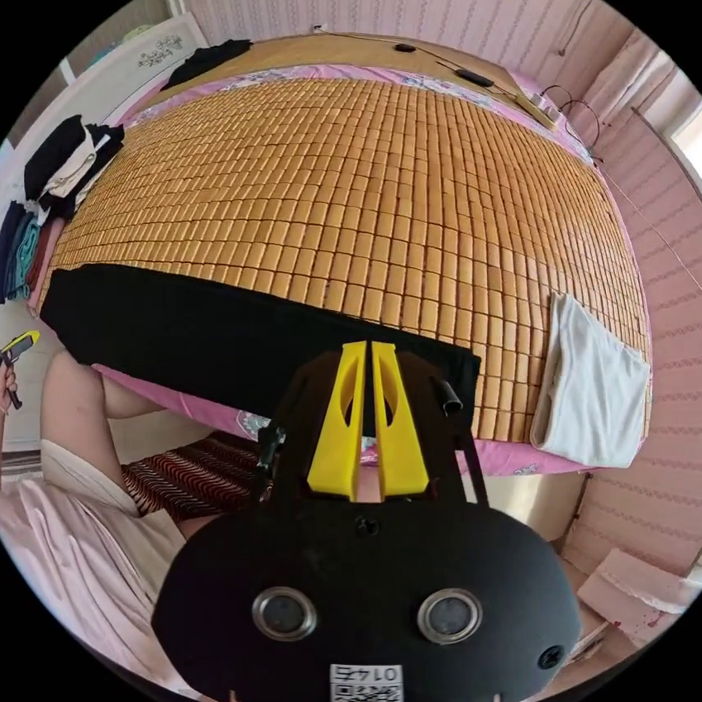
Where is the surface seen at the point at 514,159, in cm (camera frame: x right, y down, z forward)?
(36.2, -43.6, 32.7)

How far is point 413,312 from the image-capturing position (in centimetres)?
27.8

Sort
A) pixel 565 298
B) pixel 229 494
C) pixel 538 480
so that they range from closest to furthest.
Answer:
pixel 565 298 → pixel 229 494 → pixel 538 480

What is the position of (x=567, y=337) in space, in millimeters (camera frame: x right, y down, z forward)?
(320, -18, 249)

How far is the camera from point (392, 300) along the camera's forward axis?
280mm

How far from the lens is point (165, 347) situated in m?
0.275

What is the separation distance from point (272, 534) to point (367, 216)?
1.141 ft

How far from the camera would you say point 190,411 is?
0.288m

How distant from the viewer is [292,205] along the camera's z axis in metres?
0.300

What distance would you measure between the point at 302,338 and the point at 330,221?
0.562 feet

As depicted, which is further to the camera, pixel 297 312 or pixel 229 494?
pixel 229 494

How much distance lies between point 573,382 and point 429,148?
0.478 meters

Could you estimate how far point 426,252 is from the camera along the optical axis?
291 millimetres

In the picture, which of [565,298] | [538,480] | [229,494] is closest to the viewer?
[565,298]

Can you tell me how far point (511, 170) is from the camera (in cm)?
31.8

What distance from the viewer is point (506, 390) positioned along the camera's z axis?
261 millimetres

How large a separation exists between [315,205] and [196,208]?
8.84 inches

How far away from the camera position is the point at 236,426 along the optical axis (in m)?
0.283

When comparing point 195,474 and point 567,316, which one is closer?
point 567,316

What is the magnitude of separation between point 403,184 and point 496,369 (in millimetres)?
316

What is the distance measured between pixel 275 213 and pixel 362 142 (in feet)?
0.748

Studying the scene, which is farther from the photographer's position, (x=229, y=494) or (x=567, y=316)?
(x=229, y=494)

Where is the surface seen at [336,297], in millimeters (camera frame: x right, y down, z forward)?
(-19, -66, 282)
